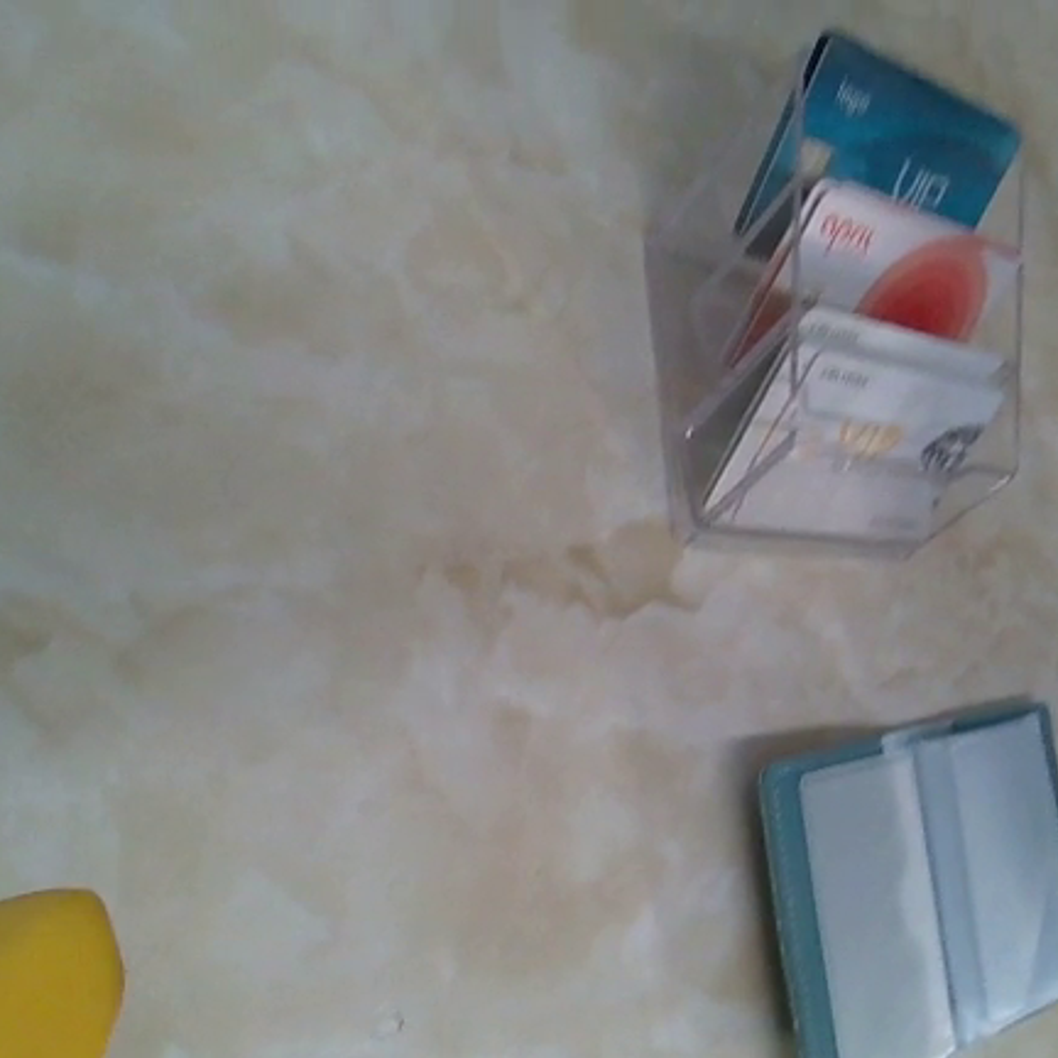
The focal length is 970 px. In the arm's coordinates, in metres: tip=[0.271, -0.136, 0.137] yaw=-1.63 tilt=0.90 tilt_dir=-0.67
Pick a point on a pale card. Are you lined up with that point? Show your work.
Pale card: at (875, 429)
Going straight down, the gripper lands at: (226, 885)
Gap right in the image ≈ 0.159 m
Gap up in the image ≈ 0.125 m
Image right, in the arm's axes = (cos(yaw), sin(yaw)) = (cos(-1.63), sin(-1.63)) = (-0.059, -0.998)
Image up, in the arm's axes = (-sin(yaw), cos(yaw)) = (0.998, -0.059)
Move = gap right × image right + gap up × image up = 0.159 × (-0.059, -0.998) + 0.125 × (0.998, -0.059) = (0.115, -0.166) m
Target = tip + move = (0.271, -0.136) + (0.115, -0.166) = (0.386, -0.302) m
Length of the move = √(0.115² + (-0.166)²) = 0.202 m
Lined up (within 0.02 m)? 0.202 ≥ 0.02, so no
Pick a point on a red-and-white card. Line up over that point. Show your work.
Red-and-white card: at (909, 270)
Going straight down, the gripper lands at: (226, 885)
Gap right in the image ≈ 0.154 m
Gap up in the image ≈ 0.165 m
Image right, in the arm's axes = (cos(yaw), sin(yaw)) = (cos(-1.63), sin(-1.63)) = (-0.059, -0.998)
Image up, in the arm's axes = (-sin(yaw), cos(yaw)) = (0.998, -0.059)
Move = gap right × image right + gap up × image up = 0.154 × (-0.059, -0.998) + 0.165 × (0.998, -0.059) = (0.156, -0.163) m
Target = tip + move = (0.271, -0.136) + (0.156, -0.163) = (0.427, -0.299) m
Length of the move = √(0.156² + (-0.163)²) = 0.226 m
Lined up to begin with (within 0.02 m)? 0.226 ≥ 0.02, so no
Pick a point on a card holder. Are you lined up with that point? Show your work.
Card holder: at (934, 904)
Going straight down, the gripper lands at: (226, 885)
Gap right in the image ≈ 0.212 m
Gap up in the image ≈ -0.009 m
Image right, in the arm's axes = (cos(yaw), sin(yaw)) = (cos(-1.63), sin(-1.63)) = (-0.059, -0.998)
Image up, in the arm's axes = (-sin(yaw), cos(yaw)) = (0.998, -0.059)
Move = gap right × image right + gap up × image up = 0.212 × (-0.059, -0.998) + (-0.009) × (0.998, -0.059) = (-0.021, -0.211) m
Target = tip + move = (0.271, -0.136) + (-0.021, -0.211) = (0.250, -0.347) m
Length of the move = √((-0.021)² + (-0.211)²) = 0.212 m
Lined up (within 0.02 m)? 0.212 ≥ 0.02, so no
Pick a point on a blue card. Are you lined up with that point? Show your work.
Blue card: at (900, 153)
Going straight down, the gripper lands at: (226, 885)
Gap right in the image ≈ 0.144 m
Gap up in the image ≈ 0.195 m
Image right, in the arm's axes = (cos(yaw), sin(yaw)) = (cos(-1.63), sin(-1.63)) = (-0.059, -0.998)
Image up, in the arm's axes = (-sin(yaw), cos(yaw)) = (0.998, -0.059)
Move = gap right × image right + gap up × image up = 0.144 × (-0.059, -0.998) + 0.195 × (0.998, -0.059) = (0.186, -0.155) m
Target = tip + move = (0.271, -0.136) + (0.186, -0.155) = (0.457, -0.291) m
Length of the move = √(0.186² + (-0.155)²) = 0.242 m
Lined up (within 0.02 m)? 0.242 ≥ 0.02, so no
